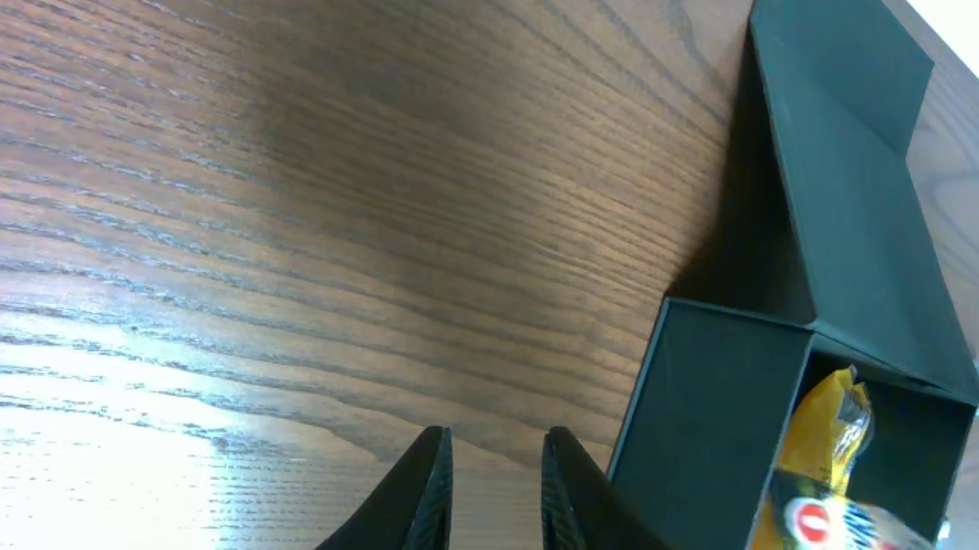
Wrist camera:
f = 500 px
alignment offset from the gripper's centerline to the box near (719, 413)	10.6 centimetres right; 8.7 centimetres down
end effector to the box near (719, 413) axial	10.9 centimetres
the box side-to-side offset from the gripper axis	10.6 centimetres right
